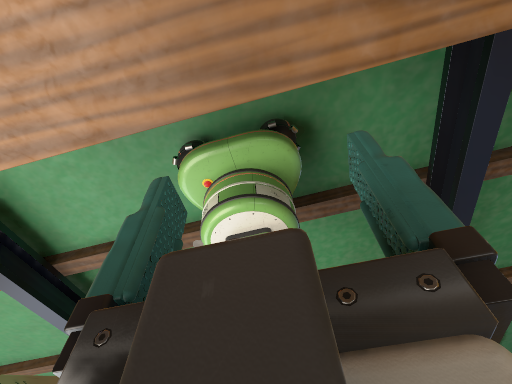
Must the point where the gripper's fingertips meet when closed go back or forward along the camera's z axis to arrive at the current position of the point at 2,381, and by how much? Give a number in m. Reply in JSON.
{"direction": "forward", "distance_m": 0.079}

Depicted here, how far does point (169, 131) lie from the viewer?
135.7 centimetres

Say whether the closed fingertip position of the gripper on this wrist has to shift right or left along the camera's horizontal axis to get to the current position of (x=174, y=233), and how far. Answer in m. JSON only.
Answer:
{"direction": "left", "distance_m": 0.044}

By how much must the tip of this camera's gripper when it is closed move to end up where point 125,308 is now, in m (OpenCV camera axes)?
(-0.038, 0.040, -0.080)

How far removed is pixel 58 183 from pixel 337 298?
69.91 inches

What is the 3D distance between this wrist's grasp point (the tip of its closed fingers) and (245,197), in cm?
87.1

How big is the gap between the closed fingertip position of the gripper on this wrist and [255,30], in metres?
0.356

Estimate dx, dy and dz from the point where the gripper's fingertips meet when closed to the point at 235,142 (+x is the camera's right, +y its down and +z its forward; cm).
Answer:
(-8.4, -18.8, 98.2)

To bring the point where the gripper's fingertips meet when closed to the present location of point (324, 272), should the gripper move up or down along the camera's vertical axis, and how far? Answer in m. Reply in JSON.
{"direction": "down", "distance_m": 0.029}

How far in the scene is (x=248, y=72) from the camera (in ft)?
1.526

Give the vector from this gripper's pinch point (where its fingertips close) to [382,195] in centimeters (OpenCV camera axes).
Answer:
(4.3, 1.0, -5.4)

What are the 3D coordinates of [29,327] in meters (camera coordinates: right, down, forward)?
(-1.845, 1.104, 2.342)

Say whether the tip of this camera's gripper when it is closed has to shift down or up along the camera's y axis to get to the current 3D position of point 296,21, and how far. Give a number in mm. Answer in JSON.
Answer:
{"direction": "up", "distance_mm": 243}

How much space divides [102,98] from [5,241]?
1.595m

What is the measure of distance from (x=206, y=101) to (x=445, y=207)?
453mm

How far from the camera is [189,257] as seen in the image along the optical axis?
0.184 ft

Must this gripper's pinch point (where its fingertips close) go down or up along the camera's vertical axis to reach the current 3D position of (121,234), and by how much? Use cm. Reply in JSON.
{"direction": "down", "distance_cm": 2.7}

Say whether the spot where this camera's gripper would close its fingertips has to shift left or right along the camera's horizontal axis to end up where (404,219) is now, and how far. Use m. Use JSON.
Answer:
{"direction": "right", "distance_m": 0.045}

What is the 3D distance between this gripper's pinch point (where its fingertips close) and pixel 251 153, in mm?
1013

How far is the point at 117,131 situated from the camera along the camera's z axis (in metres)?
0.513
